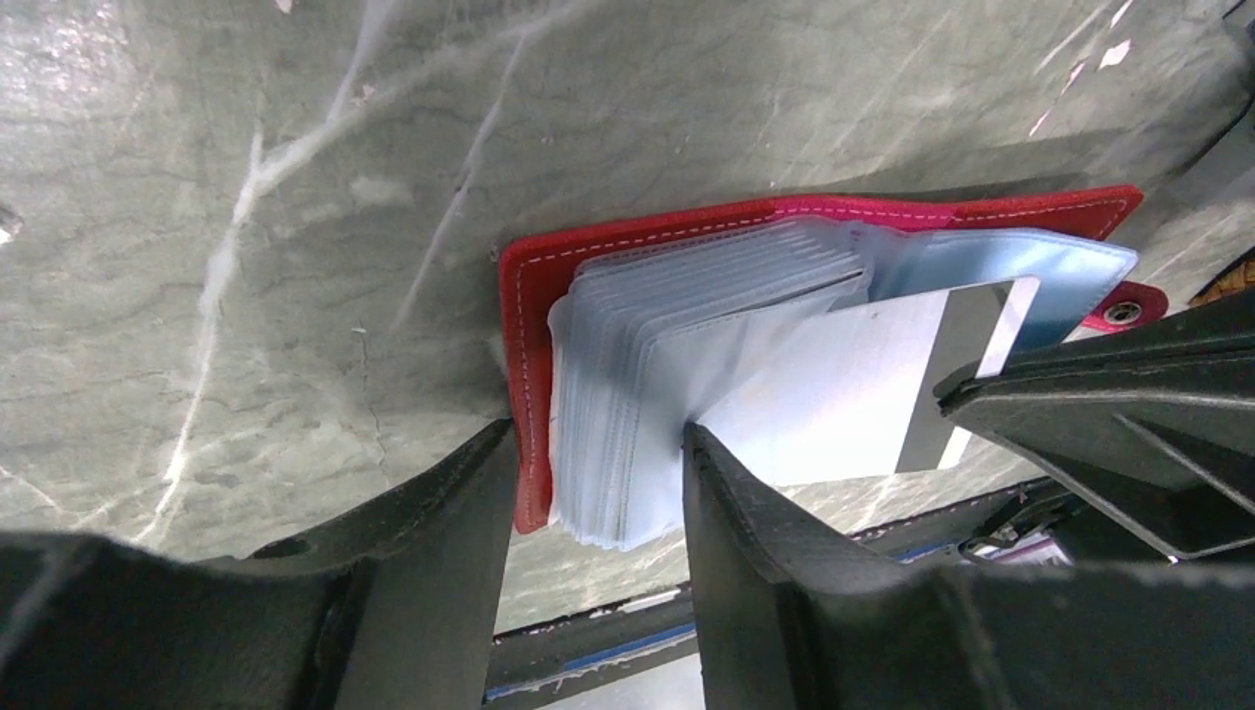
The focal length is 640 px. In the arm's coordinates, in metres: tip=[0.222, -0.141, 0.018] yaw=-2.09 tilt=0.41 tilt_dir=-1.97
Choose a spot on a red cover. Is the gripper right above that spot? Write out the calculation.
Red cover: pixel (542, 258)
Where the gripper would land: (599, 433)
Gap right in the image ≈ -0.006 m
Gap up in the image ≈ 0.046 m
Image right, in the arm's axes = (cos(yaw), sin(yaw)) = (cos(-2.09), sin(-2.09)) = (-0.496, -0.868)
Image up, in the arm's axes = (-sin(yaw), cos(yaw)) = (0.868, -0.496)
Move = gap right · image right + gap up · image up = -0.006 · (-0.496, -0.868) + 0.046 · (0.868, -0.496) = (0.043, -0.018) m
Goal = tip + move = (0.222, -0.141) + (0.043, -0.018) = (0.265, -0.159) m
Length of the move = √(0.043² + (-0.018)²) = 0.047 m
Lined up (within 0.02 m)? 0.047 ≥ 0.02, so no
